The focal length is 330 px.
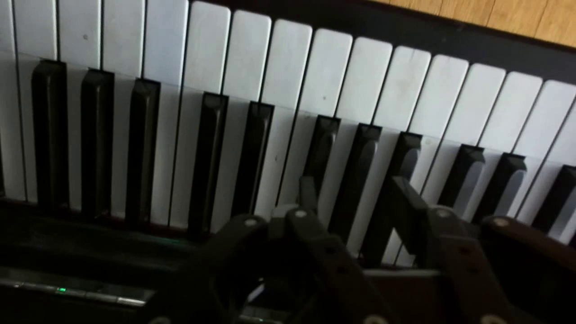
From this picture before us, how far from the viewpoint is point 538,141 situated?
0.690 ft

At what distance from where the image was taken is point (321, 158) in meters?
0.209

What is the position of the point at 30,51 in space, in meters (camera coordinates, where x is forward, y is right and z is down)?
(0.191, -0.150, -0.064)

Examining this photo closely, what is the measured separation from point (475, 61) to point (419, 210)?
0.123m

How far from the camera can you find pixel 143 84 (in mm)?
196

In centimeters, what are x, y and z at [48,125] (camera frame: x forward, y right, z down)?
(19.5, -14.2, -2.2)

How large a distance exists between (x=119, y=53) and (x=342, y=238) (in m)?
0.183

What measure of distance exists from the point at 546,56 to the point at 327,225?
172mm

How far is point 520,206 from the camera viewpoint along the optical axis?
226 millimetres

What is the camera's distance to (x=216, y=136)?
0.669 ft

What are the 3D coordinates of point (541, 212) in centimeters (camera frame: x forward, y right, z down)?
(22.6, 17.2, 3.4)

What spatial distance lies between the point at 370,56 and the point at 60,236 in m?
0.220

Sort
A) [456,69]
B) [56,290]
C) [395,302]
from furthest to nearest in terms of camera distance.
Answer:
[456,69] > [56,290] > [395,302]

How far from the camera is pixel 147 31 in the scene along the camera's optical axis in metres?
0.189

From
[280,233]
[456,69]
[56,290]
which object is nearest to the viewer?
[280,233]

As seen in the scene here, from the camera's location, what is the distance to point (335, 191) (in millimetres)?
224

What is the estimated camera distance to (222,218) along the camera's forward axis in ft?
0.758

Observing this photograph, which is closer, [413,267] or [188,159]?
[188,159]

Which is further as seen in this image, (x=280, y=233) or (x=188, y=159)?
(x=188, y=159)

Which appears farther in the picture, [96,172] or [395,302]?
[96,172]

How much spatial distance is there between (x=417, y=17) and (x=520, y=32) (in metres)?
0.065

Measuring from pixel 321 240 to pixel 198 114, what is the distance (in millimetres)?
135

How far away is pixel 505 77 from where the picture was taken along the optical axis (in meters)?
0.199
